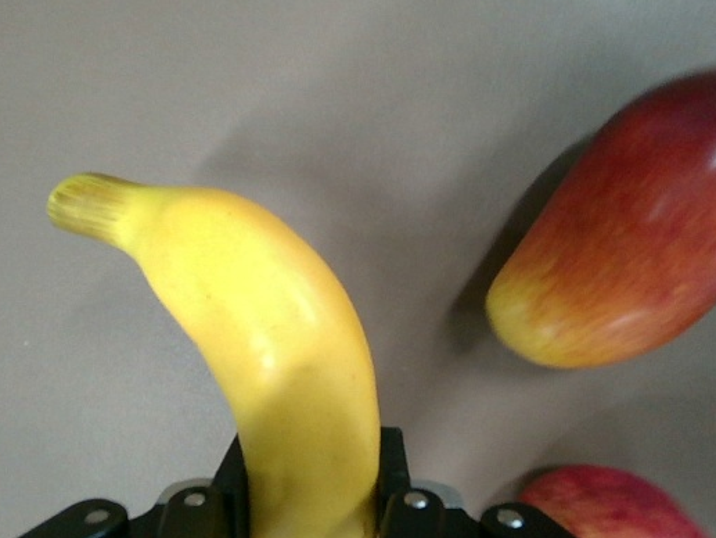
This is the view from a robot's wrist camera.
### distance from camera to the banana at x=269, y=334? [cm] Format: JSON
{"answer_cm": 12.2}

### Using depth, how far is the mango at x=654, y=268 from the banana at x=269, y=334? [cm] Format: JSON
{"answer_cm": 11.7}

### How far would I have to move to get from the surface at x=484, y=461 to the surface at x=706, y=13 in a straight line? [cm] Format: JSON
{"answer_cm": 19.5}

